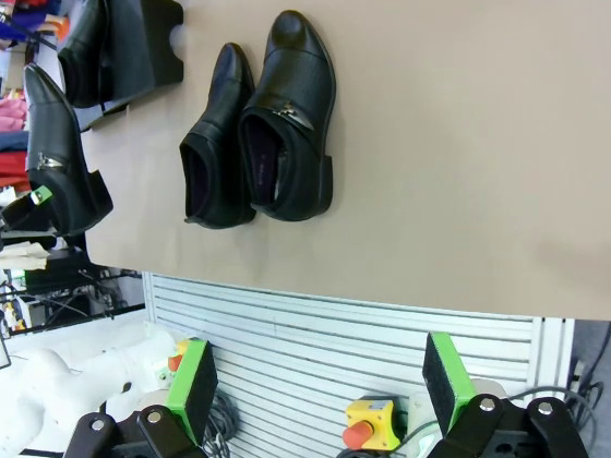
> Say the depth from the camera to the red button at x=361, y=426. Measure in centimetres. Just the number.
55.5
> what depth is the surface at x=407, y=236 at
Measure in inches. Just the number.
16.8
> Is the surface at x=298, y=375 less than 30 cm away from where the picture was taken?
no
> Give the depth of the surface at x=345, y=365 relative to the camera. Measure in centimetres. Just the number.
66.3
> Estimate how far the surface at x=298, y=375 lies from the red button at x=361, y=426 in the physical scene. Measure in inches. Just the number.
8.2
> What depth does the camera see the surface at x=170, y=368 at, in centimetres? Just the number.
85.2
